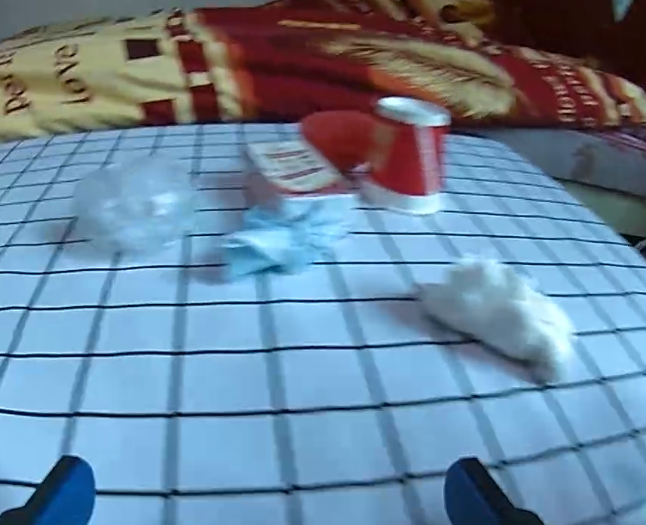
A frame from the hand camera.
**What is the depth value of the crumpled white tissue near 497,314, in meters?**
0.219 m from the camera.

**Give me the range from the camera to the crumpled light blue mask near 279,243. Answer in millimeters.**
About 254 mm from the camera.

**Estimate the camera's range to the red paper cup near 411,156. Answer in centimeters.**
Its depth is about 34.1 cm.

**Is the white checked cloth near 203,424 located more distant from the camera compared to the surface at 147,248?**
nope

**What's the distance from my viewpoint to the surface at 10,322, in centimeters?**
I'd say 21.0 cm.

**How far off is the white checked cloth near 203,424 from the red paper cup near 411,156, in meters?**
roughly 0.250 m

